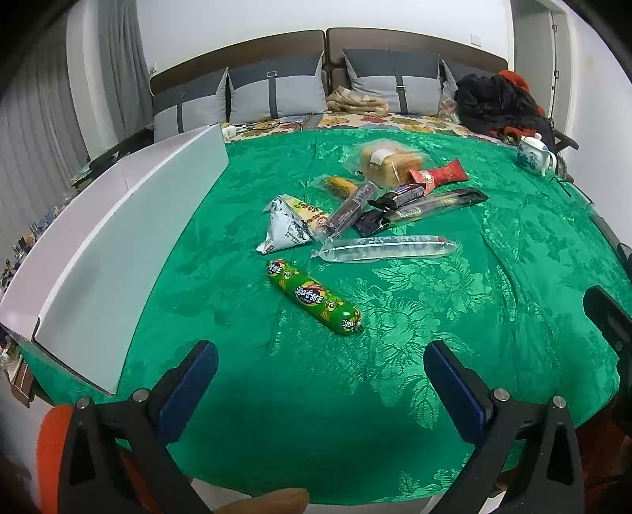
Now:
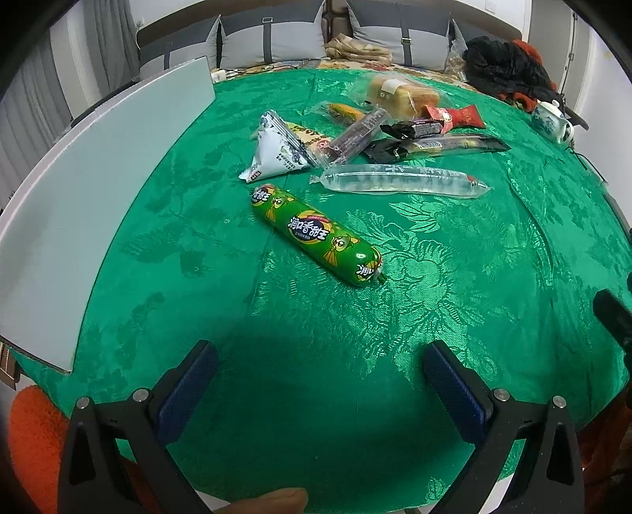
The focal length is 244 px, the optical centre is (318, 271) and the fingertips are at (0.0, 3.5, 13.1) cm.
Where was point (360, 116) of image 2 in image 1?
[353, 189]
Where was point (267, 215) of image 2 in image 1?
[279, 284]
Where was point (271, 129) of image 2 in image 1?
[280, 212]
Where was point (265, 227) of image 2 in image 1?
[278, 292]
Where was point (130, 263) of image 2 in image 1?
[167, 315]
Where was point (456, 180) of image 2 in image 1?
[428, 244]
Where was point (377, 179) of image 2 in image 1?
[363, 250]
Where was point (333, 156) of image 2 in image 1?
[329, 231]
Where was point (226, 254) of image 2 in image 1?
[249, 311]
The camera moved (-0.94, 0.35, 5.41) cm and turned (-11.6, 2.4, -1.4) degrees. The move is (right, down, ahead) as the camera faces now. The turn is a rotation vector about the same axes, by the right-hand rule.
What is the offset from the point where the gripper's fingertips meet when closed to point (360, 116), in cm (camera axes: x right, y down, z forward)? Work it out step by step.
In image 1: (353, 189)
Lens distortion: too large to triangulate
Estimated depth ≈ 22.0 cm
Right of the camera ≈ 4.5 cm
Down from the camera ≈ -16.7 cm
From the fingertips = (right, down, depth) − fingertips = (4.5, -16.7, 22.0) − (0.0, 3.5, 13.1) = (4.5, -20.2, 8.9) cm
Would closing now pinch that exact spot? no
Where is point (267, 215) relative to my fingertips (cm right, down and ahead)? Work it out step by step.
In image 1: (279, 284)
Lens distortion: too large to triangulate
Estimated depth ≈ 14.6 cm
Right of the camera ≈ -3.2 cm
Down from the camera ≈ -3.5 cm
From the fingertips = (right, down, depth) − fingertips = (-3.2, -3.5, 14.6) − (0.0, 3.5, 13.1) = (-3.2, -7.0, 1.5) cm
Would closing now pinch that exact spot? no
